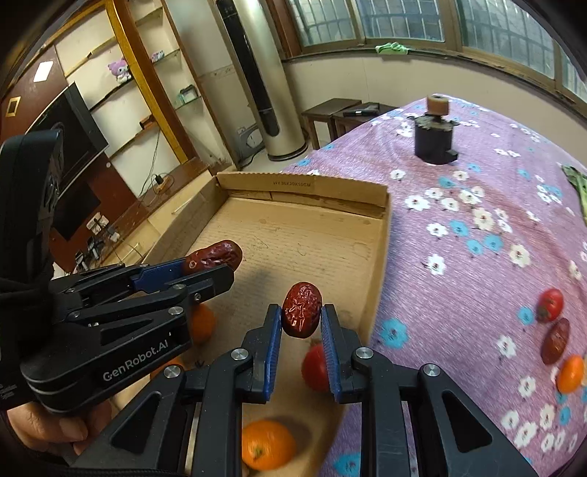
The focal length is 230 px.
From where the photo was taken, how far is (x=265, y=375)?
0.071 meters

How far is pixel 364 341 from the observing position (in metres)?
0.125

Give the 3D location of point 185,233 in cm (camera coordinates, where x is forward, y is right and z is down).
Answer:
(22.8, -12.6, -2.2)

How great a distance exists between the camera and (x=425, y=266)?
0.570 feet

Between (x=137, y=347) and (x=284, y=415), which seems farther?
(x=284, y=415)

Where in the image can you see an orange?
[571,372]

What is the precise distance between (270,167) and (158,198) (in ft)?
3.199

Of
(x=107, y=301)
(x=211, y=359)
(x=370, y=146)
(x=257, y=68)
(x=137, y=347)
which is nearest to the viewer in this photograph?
(x=137, y=347)

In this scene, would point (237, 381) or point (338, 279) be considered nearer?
point (237, 381)

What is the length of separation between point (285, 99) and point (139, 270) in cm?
186.7

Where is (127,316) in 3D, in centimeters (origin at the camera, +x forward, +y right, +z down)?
(7.8, -7.9, 2.9)

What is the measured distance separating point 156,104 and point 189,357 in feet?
6.194

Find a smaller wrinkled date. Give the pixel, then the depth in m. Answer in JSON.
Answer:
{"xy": [302, 310], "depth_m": 0.115}

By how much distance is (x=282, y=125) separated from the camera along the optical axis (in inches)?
64.85

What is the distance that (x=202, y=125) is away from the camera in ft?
5.133

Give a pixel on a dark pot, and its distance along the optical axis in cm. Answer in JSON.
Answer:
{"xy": [435, 141], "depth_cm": 23.0}

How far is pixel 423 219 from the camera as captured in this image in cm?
20.3

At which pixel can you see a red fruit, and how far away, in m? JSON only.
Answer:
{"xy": [316, 369], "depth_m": 0.122}

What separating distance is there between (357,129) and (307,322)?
35.1 centimetres

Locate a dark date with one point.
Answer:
[556, 339]

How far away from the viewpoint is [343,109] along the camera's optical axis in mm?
1198

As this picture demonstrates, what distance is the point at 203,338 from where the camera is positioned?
0.157 meters
